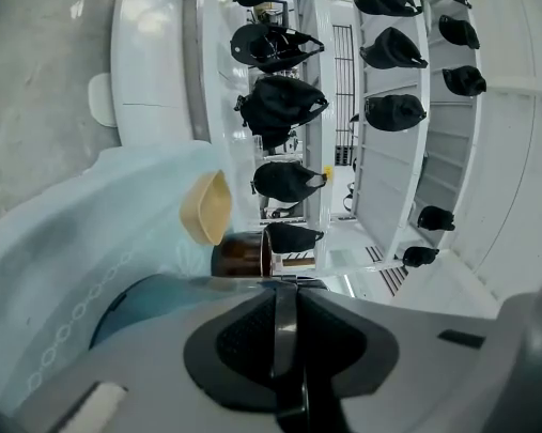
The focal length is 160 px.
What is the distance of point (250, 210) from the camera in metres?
0.995

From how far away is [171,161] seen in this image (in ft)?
0.808

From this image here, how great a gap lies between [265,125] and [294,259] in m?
4.117

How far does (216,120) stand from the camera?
49.2 centimetres

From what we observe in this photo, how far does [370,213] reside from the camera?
1.015 meters

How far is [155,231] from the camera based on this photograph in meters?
0.209

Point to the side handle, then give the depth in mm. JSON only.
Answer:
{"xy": [281, 335], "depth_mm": 96}

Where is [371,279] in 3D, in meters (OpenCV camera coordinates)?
(2.475, 1.613, 3.466)

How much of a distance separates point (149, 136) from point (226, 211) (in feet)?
2.322

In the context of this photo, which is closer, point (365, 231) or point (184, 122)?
point (184, 122)

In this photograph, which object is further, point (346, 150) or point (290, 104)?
point (346, 150)

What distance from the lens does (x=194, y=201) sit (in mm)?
269

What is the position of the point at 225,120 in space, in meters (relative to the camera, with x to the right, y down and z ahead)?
(-0.172, -0.348, 0.525)

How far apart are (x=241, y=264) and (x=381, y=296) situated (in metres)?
4.131

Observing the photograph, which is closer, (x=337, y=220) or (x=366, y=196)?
(x=366, y=196)

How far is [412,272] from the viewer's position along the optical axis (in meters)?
1.793

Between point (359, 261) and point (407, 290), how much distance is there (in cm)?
200.5

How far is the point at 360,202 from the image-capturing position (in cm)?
118.6
